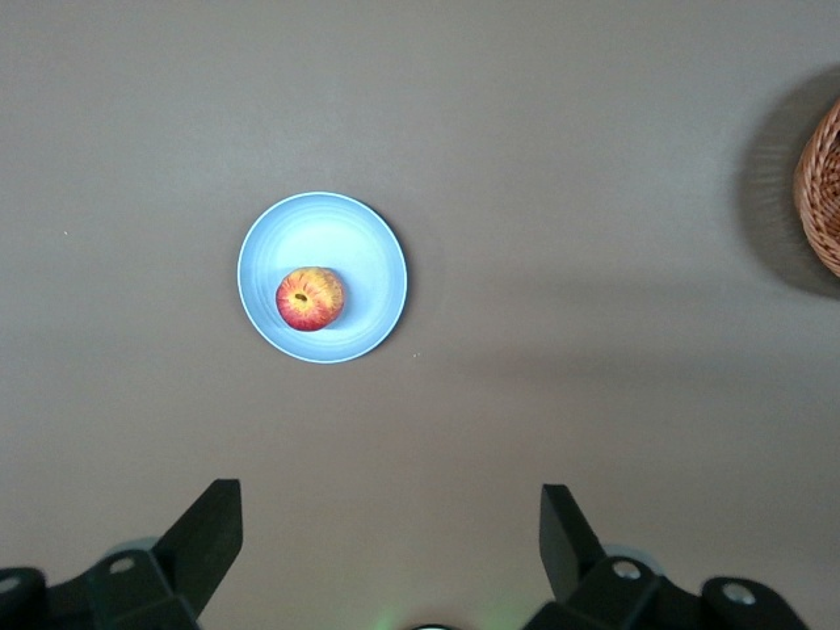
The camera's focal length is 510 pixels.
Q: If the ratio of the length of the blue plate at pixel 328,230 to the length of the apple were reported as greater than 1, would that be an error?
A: no
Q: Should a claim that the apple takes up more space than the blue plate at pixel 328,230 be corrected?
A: yes
